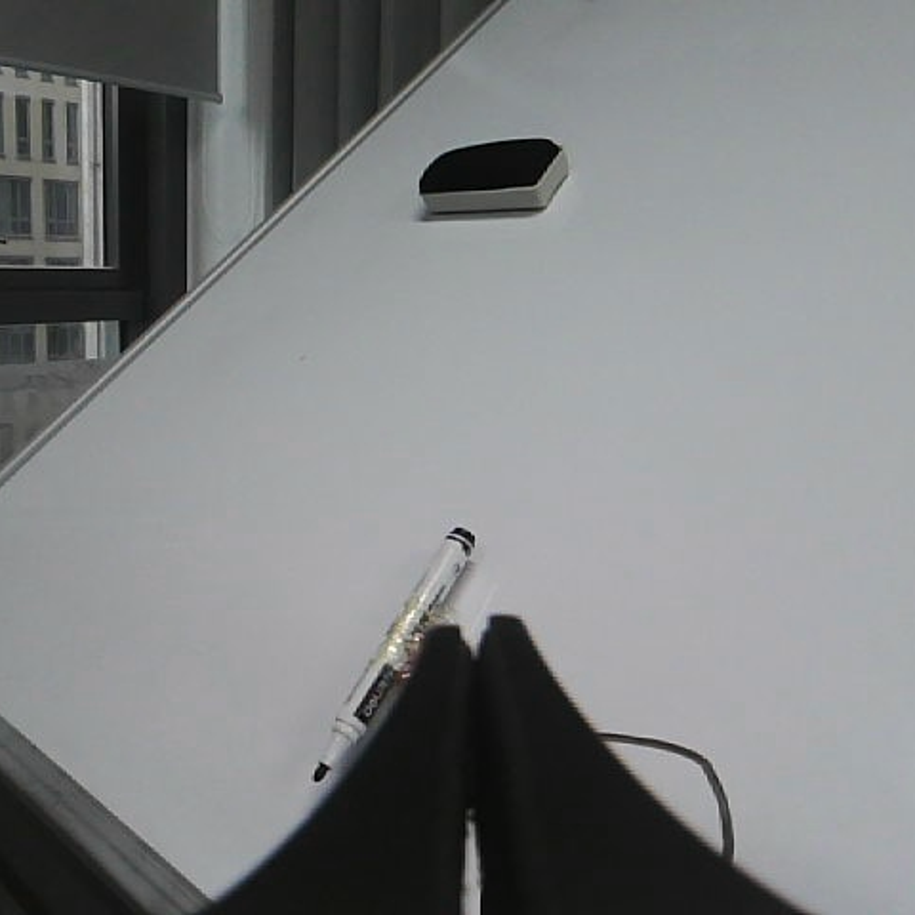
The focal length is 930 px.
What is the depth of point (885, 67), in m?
0.644
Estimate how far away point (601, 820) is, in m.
0.072
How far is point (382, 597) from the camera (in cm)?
49.4
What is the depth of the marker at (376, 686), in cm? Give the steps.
True size: about 13.6 cm
Endpoints: (321, 779), (470, 533)
Size in pixels = sqrt((470 - 321)^2 + (779 - 533)^2) = 288 px
Depth = focal length * true size / size in pixels = 930 * 13.6 / 288 = 43.9 cm
